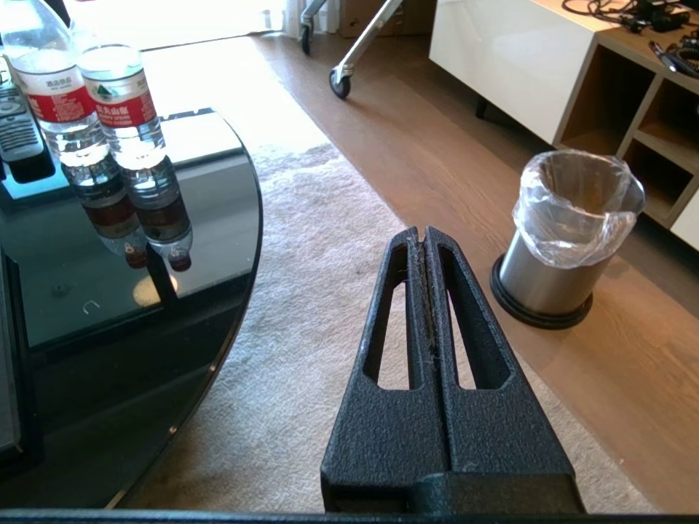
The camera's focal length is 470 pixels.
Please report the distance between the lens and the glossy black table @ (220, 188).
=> 58.0 cm
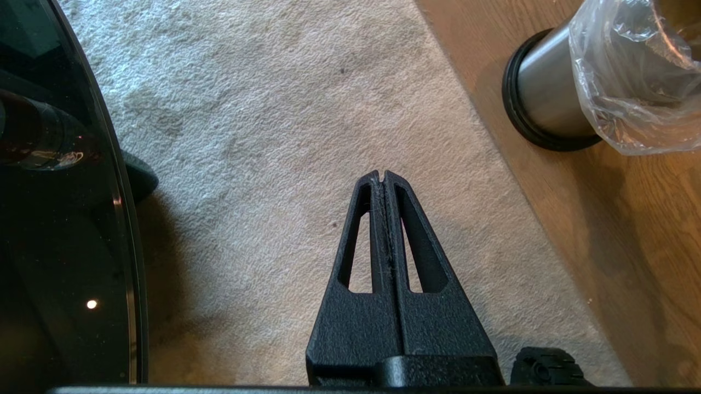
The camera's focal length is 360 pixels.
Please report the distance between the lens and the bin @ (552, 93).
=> 57.3 cm
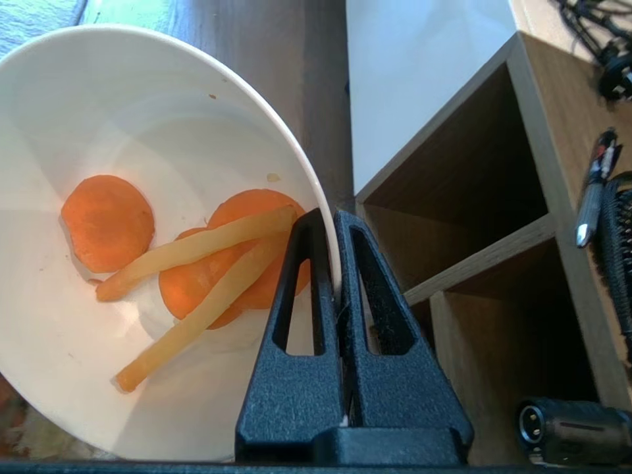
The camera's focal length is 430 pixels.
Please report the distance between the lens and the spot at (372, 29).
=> 78.6 cm
